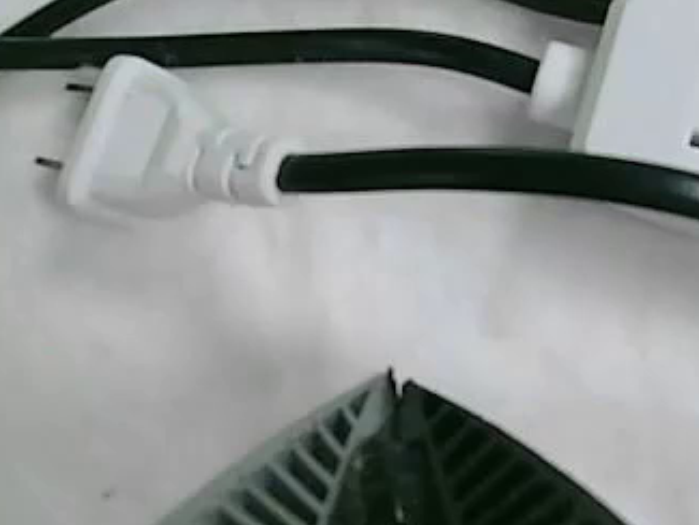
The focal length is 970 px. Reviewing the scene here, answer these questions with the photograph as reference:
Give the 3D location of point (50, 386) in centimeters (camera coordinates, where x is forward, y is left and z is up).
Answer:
(21.2, 6.2, -2.6)

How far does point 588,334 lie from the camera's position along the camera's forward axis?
0.606 feet

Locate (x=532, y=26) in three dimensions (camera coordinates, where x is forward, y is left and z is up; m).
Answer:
(0.195, -0.037, 0.048)

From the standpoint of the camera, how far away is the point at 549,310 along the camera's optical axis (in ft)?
0.613

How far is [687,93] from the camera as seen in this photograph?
15.5cm

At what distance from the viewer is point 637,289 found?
0.183 m

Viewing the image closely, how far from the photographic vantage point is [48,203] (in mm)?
216

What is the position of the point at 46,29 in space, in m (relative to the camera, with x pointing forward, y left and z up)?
(0.217, 0.065, 0.051)

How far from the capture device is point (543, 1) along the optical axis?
0.605 feet

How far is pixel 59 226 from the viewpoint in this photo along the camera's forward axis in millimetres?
215

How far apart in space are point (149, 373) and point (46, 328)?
0.025 metres

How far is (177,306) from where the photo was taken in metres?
0.207

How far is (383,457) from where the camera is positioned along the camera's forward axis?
0.120 metres
